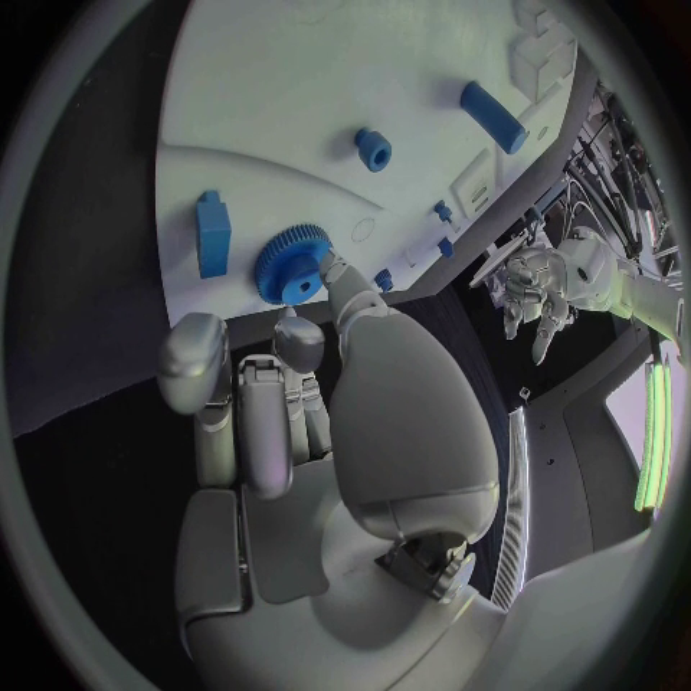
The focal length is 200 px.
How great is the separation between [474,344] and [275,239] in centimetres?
254.5

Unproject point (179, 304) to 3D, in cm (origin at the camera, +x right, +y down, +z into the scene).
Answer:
(-10.4, -2.1, 10.0)

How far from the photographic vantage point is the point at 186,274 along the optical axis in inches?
3.44

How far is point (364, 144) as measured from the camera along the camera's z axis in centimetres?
6.3

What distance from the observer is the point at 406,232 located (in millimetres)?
189

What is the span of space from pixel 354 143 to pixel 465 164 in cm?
14.0

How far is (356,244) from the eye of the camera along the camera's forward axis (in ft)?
0.524

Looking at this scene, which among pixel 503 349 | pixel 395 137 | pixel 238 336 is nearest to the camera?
pixel 395 137

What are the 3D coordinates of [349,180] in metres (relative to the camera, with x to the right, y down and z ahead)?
(0.005, -0.068, 0.087)

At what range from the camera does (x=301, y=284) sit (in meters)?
0.124

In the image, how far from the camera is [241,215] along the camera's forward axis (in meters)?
0.082

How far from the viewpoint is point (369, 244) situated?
6.75 inches

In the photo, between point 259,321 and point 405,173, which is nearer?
point 405,173

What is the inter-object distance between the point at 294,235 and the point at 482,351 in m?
2.853

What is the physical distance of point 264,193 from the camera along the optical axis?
0.080m

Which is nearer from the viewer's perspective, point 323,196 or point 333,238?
point 323,196

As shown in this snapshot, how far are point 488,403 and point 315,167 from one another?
2.444 metres

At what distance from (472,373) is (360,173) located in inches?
82.75

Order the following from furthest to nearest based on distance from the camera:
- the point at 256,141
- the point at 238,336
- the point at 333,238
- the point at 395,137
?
1. the point at 238,336
2. the point at 333,238
3. the point at 395,137
4. the point at 256,141

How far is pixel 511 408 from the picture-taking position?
76.18 inches

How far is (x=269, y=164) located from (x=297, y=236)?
0.040 m

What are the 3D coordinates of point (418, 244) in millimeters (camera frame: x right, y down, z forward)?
(101, -105, 227)

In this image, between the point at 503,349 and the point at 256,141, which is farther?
the point at 503,349
